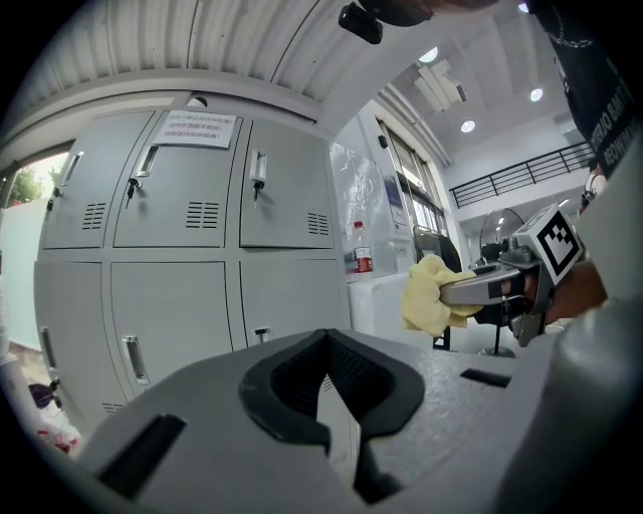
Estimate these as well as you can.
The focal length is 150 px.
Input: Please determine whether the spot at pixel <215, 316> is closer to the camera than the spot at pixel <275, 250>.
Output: yes
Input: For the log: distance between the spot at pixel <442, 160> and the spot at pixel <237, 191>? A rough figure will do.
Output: 280 in
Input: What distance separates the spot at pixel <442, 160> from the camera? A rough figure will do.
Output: 169 in
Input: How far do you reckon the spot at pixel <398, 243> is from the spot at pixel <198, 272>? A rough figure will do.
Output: 66 in
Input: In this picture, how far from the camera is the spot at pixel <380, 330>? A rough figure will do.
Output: 16 in
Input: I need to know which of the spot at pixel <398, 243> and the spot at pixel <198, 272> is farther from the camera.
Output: the spot at pixel <398, 243>
